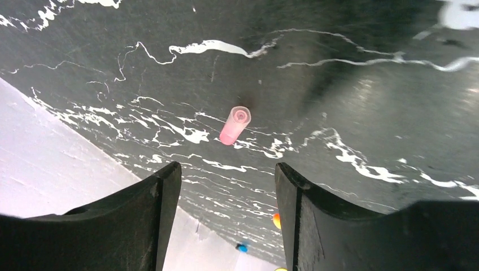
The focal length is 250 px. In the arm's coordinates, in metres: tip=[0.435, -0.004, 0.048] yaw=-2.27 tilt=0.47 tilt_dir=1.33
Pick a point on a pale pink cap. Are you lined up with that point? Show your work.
Pale pink cap: pixel (234, 125)
Spot straight below the gripper: (245, 128)
Gap right in the picture ≈ -0.007 m
Gap up in the picture ≈ 0.003 m
Picture right, in the arm's axes = (cos(yaw), sin(yaw)) = (cos(-2.27), sin(-2.27)) = (-0.644, -0.765)
Picture up, in the arm's axes = (-sin(yaw), cos(yaw)) = (0.765, -0.644)
Move = gap right × picture right + gap up × picture up = -0.007 × (-0.644, -0.765) + 0.003 × (0.765, -0.644) = (0.007, 0.003) m
New position = tip + move = (0.435, -0.004) + (0.007, 0.003) = (0.442, -0.001) m
Length of the move = √(0.007² + 0.003²) = 0.008 m
Lined up (within 0.02 m)? 0.008 < 0.02, so yes
